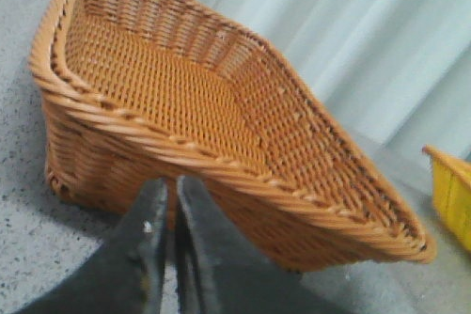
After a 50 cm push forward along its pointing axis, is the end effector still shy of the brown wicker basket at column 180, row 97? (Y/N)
N

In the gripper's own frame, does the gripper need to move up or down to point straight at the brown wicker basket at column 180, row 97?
Down

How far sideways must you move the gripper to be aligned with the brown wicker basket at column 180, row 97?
Right: 0.5 in

